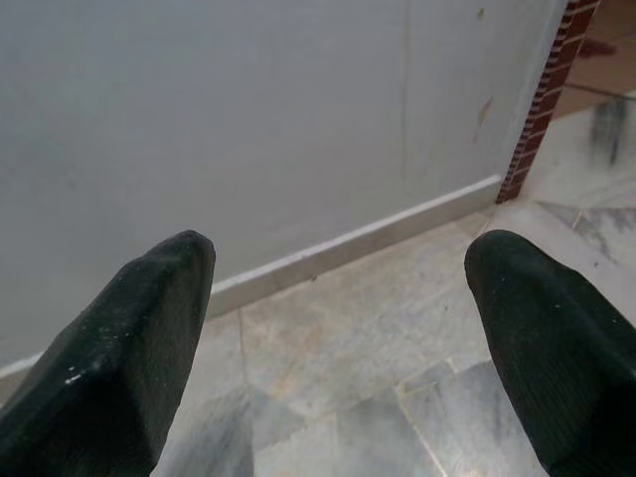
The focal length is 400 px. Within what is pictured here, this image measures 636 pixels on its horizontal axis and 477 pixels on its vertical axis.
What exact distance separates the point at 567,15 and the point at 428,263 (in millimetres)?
529

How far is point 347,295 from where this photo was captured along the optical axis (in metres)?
0.89

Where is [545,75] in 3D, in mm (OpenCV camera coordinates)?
(433, -303, 766)

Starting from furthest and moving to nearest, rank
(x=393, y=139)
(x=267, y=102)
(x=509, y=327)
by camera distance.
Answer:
(x=393, y=139)
(x=267, y=102)
(x=509, y=327)

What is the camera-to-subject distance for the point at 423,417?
725mm

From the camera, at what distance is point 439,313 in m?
0.85

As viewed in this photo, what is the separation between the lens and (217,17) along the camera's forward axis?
491 millimetres

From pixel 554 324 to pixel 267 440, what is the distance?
76.1 centimetres

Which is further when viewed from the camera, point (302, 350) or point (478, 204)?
point (478, 204)

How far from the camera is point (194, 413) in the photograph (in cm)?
76.4

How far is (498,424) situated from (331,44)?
0.69 m

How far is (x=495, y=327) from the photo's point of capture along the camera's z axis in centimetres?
8.8

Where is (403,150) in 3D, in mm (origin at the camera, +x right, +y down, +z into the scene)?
(166, -161, 781)

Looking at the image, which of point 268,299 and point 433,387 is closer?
point 433,387

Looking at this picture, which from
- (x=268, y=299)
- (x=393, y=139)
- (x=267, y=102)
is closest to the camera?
(x=267, y=102)

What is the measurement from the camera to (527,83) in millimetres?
786

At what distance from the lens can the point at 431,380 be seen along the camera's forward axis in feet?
2.51

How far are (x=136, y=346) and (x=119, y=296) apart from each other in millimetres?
11

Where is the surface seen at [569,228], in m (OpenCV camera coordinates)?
(0.596, -0.013, 0.950)

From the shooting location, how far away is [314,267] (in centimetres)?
90.7

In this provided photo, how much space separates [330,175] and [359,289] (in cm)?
28.3

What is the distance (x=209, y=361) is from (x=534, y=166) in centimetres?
96.5

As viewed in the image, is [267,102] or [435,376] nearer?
[267,102]
